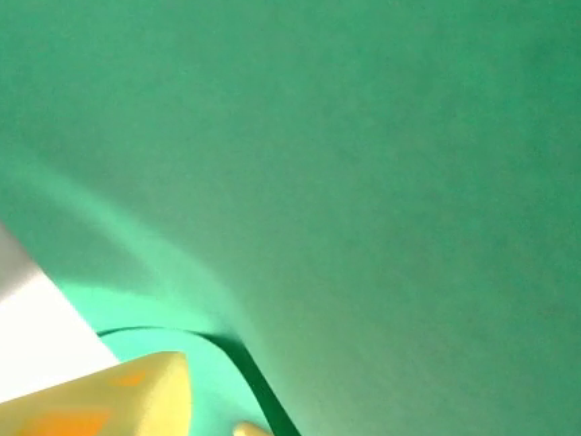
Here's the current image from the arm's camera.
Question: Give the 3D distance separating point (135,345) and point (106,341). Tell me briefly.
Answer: The distance of point (135,345) from point (106,341) is about 0.3 inches.

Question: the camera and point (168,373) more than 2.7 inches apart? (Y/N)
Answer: Y

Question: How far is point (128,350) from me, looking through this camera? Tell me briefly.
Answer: The camera is separated from point (128,350) by 5.0 inches.

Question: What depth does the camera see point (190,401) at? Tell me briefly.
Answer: Point (190,401) appears at a camera distance of 3.9 inches.

